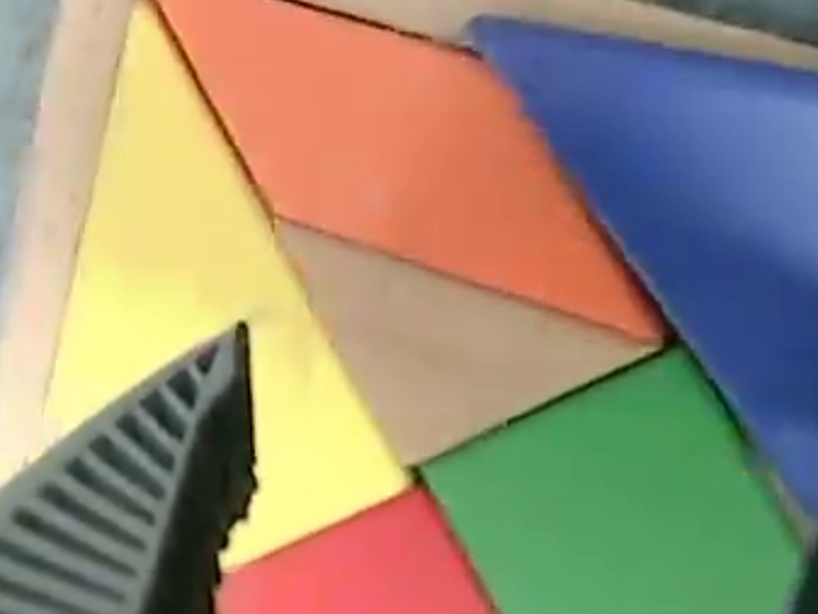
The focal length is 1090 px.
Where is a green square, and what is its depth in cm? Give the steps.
Pixel: (620, 525)
Edges: (499, 608), (750, 471)
Size in pixels = sqrt((750 - 499)^2 + (608 - 471)^2) = 286 px
True size: about 3.7 cm
Depth = focal length * true size / size in pixels = 1090 * 3.7 / 286 = 14.1 cm
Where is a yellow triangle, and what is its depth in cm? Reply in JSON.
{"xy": [183, 258], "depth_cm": 14.7}
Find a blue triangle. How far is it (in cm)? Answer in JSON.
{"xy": [758, 190], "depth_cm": 12.4}
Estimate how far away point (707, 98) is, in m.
0.123
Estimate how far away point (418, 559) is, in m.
0.144
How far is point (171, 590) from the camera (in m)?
0.093
